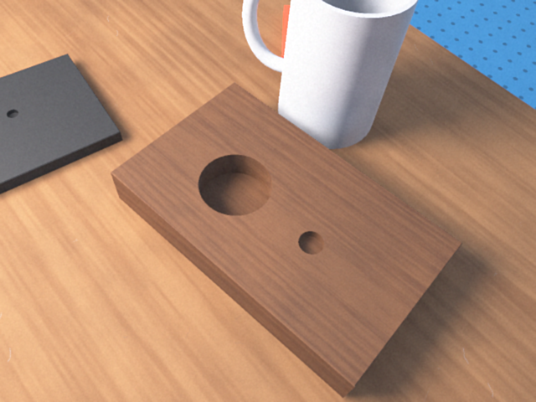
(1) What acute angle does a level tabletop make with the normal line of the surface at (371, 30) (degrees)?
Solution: 0 deg
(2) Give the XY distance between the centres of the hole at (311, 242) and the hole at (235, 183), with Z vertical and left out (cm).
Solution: 5.8 cm
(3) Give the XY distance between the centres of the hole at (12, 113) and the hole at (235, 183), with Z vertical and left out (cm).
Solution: 16.7 cm
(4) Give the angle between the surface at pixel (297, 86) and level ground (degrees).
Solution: 90 deg
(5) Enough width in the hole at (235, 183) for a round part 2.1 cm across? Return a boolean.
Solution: True
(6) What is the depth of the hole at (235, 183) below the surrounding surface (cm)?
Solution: 2.0 cm
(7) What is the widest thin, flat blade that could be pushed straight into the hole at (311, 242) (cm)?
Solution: 1.5 cm
